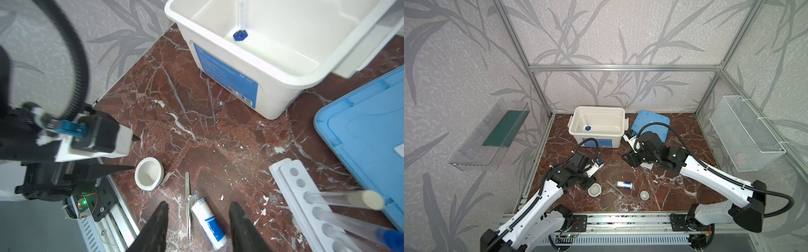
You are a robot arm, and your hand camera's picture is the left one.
For alignment with the tweezers at pixel column 187, row 202, what lateral step should the arm take? (in centimeters) Reply in plain English.
Answer: Centering the tool tip on the tweezers at pixel column 187, row 202 calls for a sideways translation of 1.7 centimeters left.
How far is the tweezers at pixel column 187, row 202 in front of your fingers, counting only the direction they point? (in centimeters) Reply in plain English.
Answer: The approach depth from the fingertips to the tweezers at pixel column 187, row 202 is about 15.0 centimeters.
